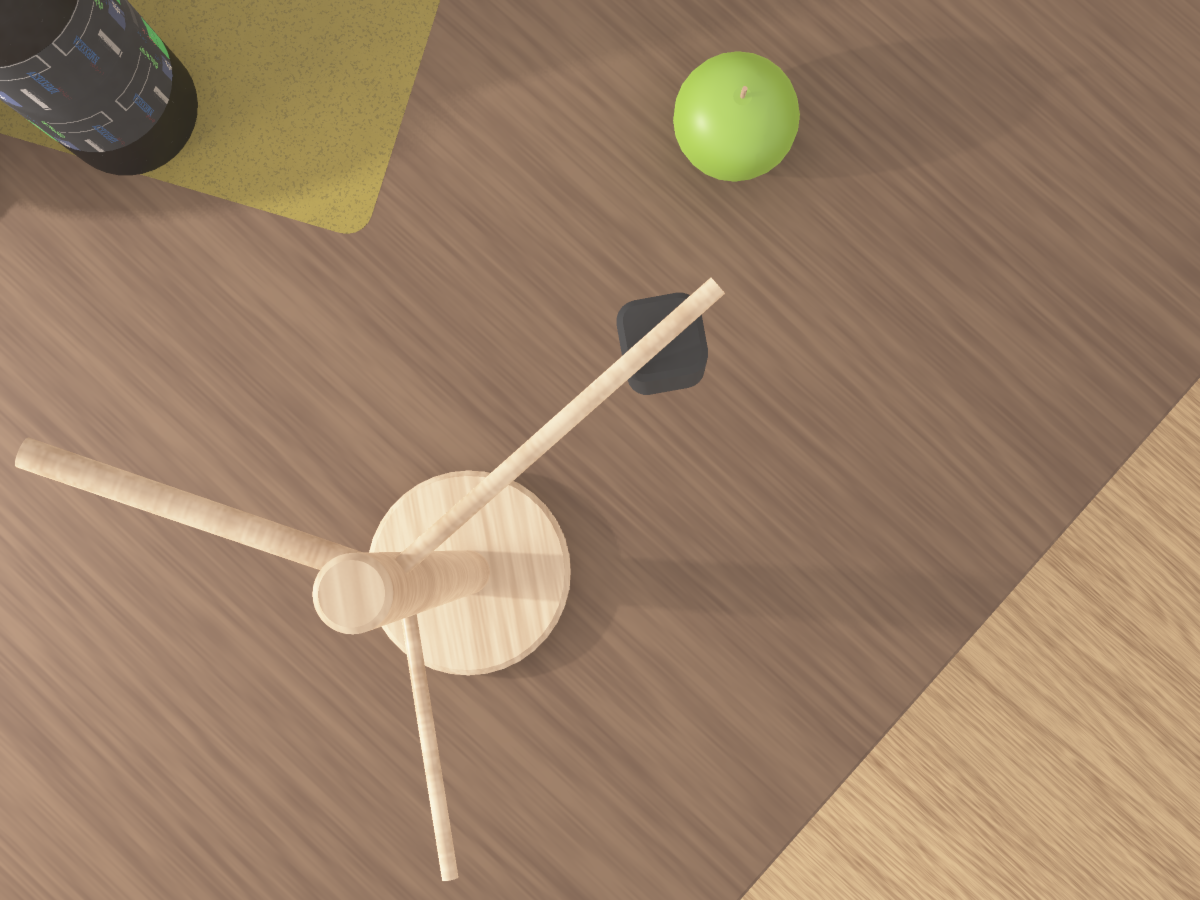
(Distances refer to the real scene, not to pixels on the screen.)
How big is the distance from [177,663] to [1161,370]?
0.545m

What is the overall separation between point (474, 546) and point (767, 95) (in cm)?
27.2

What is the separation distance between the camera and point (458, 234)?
66.2cm

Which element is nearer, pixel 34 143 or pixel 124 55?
pixel 124 55

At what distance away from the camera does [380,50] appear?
2.199ft

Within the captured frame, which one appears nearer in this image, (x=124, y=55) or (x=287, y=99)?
(x=124, y=55)

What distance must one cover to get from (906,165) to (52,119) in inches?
17.07

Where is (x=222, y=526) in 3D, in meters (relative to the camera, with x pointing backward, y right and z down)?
(-0.423, -0.131, 0.026)

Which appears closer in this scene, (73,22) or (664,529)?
(73,22)

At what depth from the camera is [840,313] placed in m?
0.658

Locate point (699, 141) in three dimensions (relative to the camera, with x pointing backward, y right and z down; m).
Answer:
(-0.618, 0.050, -0.156)

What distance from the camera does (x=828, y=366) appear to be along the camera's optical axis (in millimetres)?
656

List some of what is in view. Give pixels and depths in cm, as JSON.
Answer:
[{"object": "plug", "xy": [674, 357], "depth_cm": 36.4}]

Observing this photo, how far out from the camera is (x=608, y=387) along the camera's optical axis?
359 mm

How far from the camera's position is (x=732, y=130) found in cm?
60.8

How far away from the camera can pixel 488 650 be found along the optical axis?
0.631 metres

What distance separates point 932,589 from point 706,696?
13.2 cm

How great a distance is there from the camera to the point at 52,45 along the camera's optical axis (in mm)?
518
